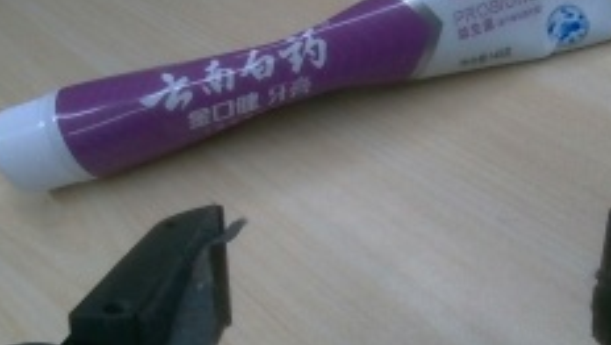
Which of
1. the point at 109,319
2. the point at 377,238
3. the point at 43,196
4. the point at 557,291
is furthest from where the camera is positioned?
the point at 43,196

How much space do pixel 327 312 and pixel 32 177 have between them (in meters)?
0.100

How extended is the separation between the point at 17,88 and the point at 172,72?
10.3 cm

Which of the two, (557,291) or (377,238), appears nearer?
(557,291)

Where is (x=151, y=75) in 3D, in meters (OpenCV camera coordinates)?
(-0.044, -0.028, 0.172)

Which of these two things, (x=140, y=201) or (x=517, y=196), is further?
(x=140, y=201)

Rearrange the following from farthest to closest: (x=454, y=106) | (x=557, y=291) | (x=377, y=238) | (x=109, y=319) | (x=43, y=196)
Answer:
1. (x=43, y=196)
2. (x=454, y=106)
3. (x=377, y=238)
4. (x=557, y=291)
5. (x=109, y=319)

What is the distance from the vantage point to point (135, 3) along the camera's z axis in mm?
255

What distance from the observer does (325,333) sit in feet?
0.474

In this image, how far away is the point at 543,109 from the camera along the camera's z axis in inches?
6.65

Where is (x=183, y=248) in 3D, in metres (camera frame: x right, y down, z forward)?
(-0.017, 0.011, 0.082)

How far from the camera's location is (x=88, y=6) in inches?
10.34

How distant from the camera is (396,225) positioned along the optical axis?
0.518 ft

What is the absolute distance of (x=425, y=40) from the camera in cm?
16.7

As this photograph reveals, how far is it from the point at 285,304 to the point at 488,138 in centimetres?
7.7

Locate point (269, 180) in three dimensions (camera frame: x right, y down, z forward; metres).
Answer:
(-0.010, 0.003, 0.179)

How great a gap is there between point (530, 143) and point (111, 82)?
0.124 meters

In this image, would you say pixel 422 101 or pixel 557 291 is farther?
pixel 422 101

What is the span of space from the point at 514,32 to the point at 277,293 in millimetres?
105

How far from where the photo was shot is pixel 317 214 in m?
0.167

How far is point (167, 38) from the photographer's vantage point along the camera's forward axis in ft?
0.772

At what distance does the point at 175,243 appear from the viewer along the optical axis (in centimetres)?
8.5

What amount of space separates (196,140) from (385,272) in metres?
0.073
